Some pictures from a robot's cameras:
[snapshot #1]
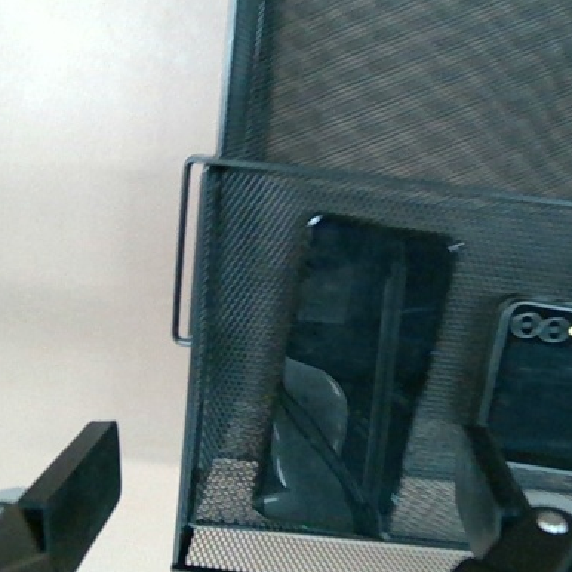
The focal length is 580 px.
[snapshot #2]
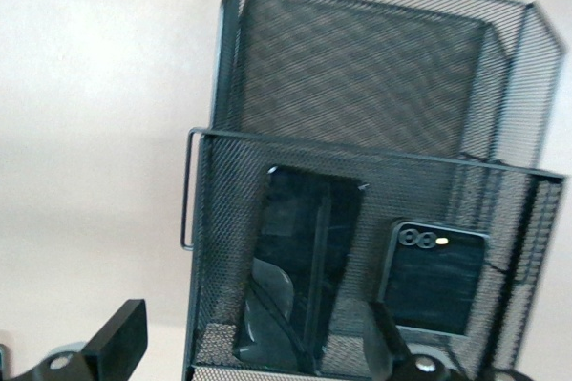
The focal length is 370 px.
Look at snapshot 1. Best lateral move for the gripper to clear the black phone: left.
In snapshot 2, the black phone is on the right.
